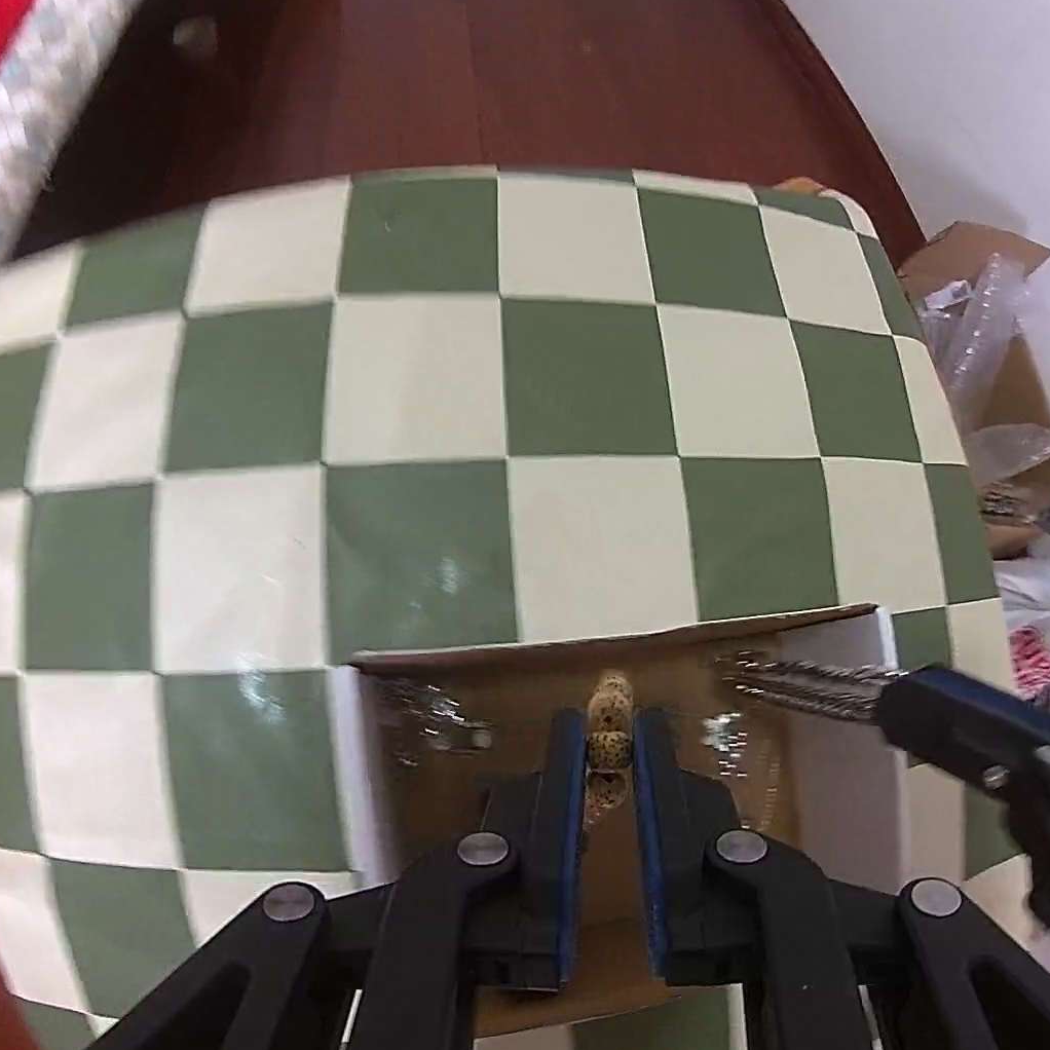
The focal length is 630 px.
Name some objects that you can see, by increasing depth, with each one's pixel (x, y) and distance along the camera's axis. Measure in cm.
- open cardboard box: [840, 790], 23.0 cm
- clear plastic packaging: [976, 348], 73.8 cm
- clear plastic packaging: [939, 319], 76.8 cm

